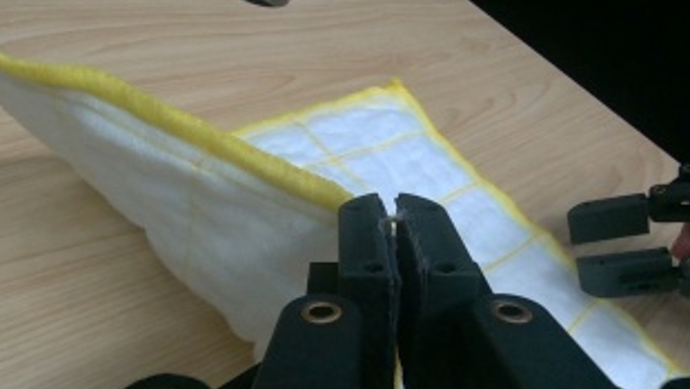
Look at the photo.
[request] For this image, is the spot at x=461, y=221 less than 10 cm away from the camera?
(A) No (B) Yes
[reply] A
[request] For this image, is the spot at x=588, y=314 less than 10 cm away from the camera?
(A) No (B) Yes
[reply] A
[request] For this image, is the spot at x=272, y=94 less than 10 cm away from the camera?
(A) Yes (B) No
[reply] B
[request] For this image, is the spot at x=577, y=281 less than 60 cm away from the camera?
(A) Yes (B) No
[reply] A
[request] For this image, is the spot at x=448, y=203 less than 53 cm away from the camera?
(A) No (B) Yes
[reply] B
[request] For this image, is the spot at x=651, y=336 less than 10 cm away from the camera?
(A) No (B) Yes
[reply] A
